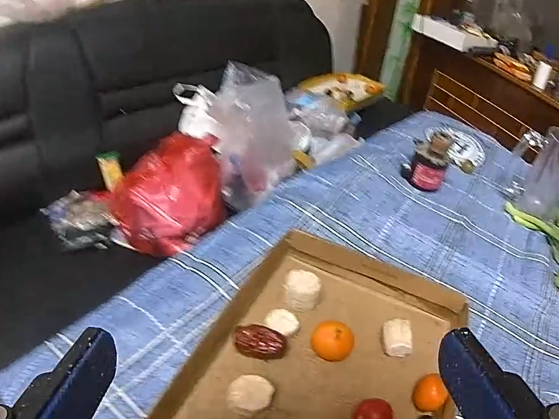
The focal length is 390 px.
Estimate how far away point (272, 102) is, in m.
0.88
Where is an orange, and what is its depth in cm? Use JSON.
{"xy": [334, 338], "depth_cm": 31.5}
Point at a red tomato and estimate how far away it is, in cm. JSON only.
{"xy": [373, 415], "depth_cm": 26.5}
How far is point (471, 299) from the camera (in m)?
0.40
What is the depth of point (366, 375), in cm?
31.8
